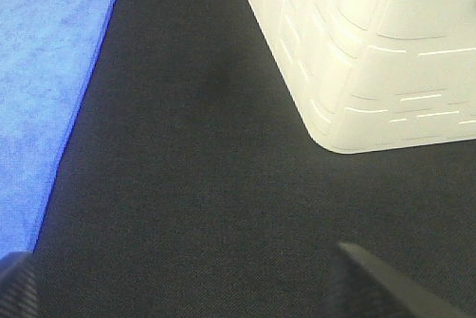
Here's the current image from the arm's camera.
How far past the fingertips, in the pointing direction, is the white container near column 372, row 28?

22.7 cm.

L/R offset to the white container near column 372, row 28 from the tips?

13.5 cm right.

